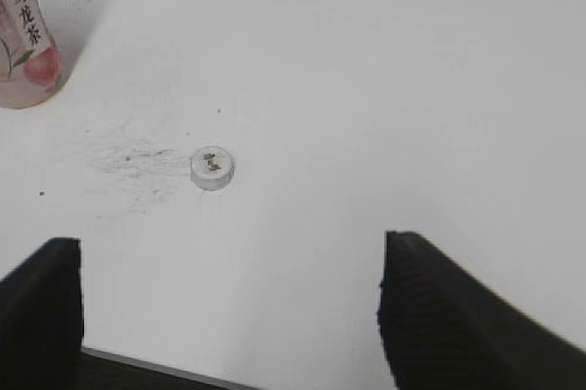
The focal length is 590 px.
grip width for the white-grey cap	1.1 inches
